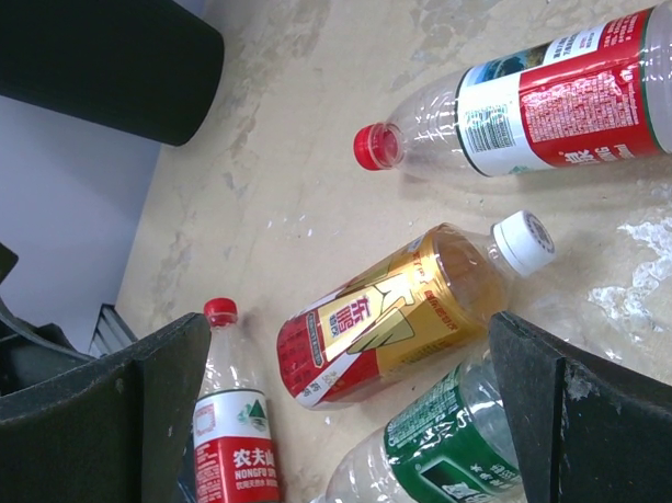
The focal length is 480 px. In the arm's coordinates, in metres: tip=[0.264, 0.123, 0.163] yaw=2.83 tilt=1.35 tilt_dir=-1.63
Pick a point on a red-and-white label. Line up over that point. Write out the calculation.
Red-and-white label: pixel (236, 457)
Spot straight below the gripper: (565, 365)
Error right in the picture ≈ -0.242 m
Error up in the picture ≈ -0.050 m
Picture right, in the arm's axes = (cos(yaw), sin(yaw)) = (cos(2.83), sin(2.83)) = (-0.952, 0.307)
Picture up, in the arm's axes = (-sin(yaw), cos(yaw)) = (-0.307, -0.952)
Move = error right × picture right + error up × picture up = -0.242 × (-0.952, 0.307) + (-0.050) × (-0.307, -0.952) = (0.246, -0.027) m
Goal = tip + move = (0.264, 0.123) + (0.246, -0.027) = (0.510, 0.096) m
Distance to move = √(0.246² + (-0.027)²) = 0.247 m
Lined up before moving (within 0.02 m)? 0.247 ≥ 0.02, so no
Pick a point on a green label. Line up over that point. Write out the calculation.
Green label: pixel (452, 473)
Spot straight below the gripper: (565, 365)
Error right in the picture ≈ -0.034 m
Error up in the picture ≈ -0.051 m
Picture right, in the arm's axes = (cos(yaw), sin(yaw)) = (cos(2.83), sin(2.83)) = (-0.952, 0.307)
Picture up, in the arm's axes = (-sin(yaw), cos(yaw)) = (-0.307, -0.952)
Move = error right × picture right + error up × picture up = -0.034 × (-0.952, 0.307) + (-0.051) × (-0.307, -0.952) = (0.048, 0.038) m
Goal = tip + move = (0.264, 0.123) + (0.048, 0.038) = (0.312, 0.161) m
Distance to move = √(0.048² + 0.038²) = 0.061 m
Lined up before moving (within 0.02 m)? 0.061 ≥ 0.02, so no
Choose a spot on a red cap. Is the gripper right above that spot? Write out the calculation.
Red cap: pixel (374, 139)
Spot straight below the gripper: (565, 365)
Error right in the picture ≈ -0.084 m
Error up in the picture ≈ 0.157 m
Picture right, in the arm's axes = (cos(yaw), sin(yaw)) = (cos(2.83), sin(2.83)) = (-0.952, 0.307)
Picture up, in the arm's axes = (-sin(yaw), cos(yaw)) = (-0.307, -0.952)
Move = error right × picture right + error up × picture up = -0.084 × (-0.952, 0.307) + 0.157 × (-0.307, -0.952) = (0.032, -0.175) m
Goal = tip + move = (0.264, 0.123) + (0.032, -0.175) = (0.296, -0.052) m
Distance to move = √(0.032² + (-0.175)²) = 0.178 m
Lined up (within 0.02 m)? 0.178 ≥ 0.02, so no
